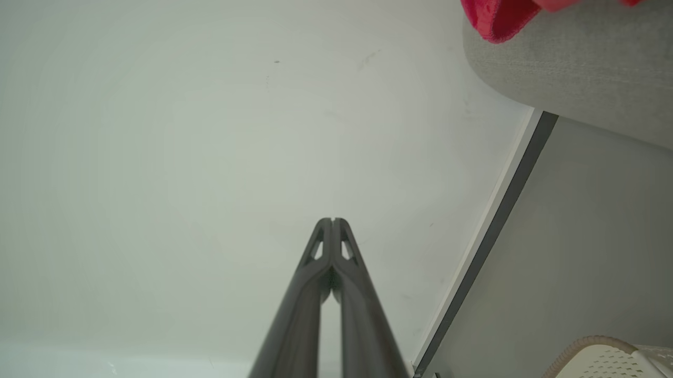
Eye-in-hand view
Along the viewing direction, how far away is the seat located at 578,63 (millimeters)? A rough figure will do. Don't use digits. One hundred eighty-two millimetres
Estimate depth: the clothing located at 497,15. Use millimeters. A rough figure will do. Don't use digits. One hundred eighty millimetres
the depth at the surface at 54,264 (millimeters)? A rough figure will do. Don't use digits. Six hundred thirty-six millimetres
